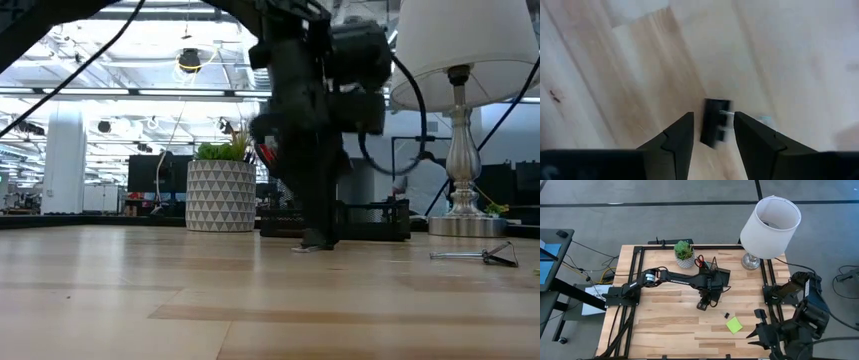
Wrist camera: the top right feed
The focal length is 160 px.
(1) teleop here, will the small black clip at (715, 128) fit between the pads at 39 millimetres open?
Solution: Yes.
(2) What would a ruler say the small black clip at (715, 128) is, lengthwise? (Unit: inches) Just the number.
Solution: 1.4
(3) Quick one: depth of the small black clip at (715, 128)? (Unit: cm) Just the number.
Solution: 12.0
